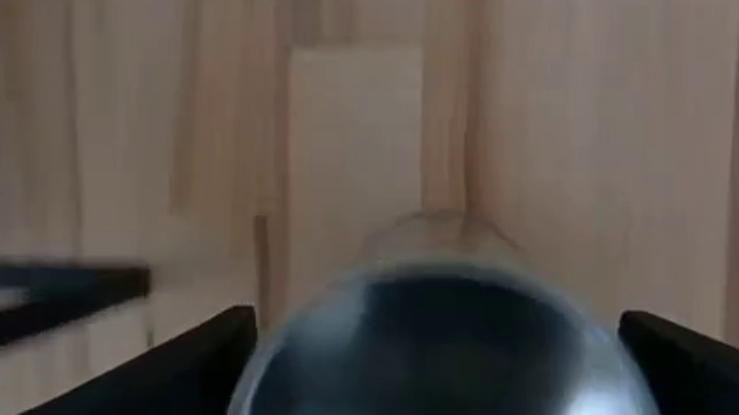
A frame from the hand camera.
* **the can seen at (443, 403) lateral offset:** 3mm left
